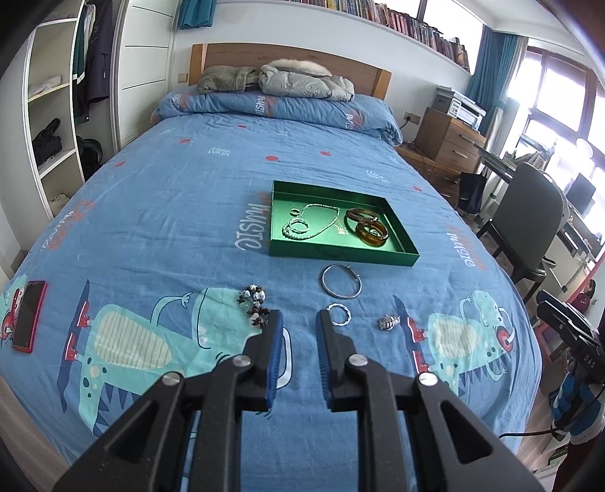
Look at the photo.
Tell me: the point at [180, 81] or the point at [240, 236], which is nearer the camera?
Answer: Looking at the point at [180, 81] and the point at [240, 236], what sits nearer the lens is the point at [240, 236].
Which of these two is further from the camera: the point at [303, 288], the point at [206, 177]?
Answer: Of the point at [303, 288] and the point at [206, 177], the one with the larger depth is the point at [206, 177].
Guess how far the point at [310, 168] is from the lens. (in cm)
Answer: The camera sees the point at [310, 168] at a depth of 71.3 cm.
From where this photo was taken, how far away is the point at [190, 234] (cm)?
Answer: The camera is separated from the point at [190, 234] by 40.4 cm.
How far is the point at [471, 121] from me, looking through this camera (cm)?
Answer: The point at [471, 121] lies at roughly 135.0 cm from the camera.
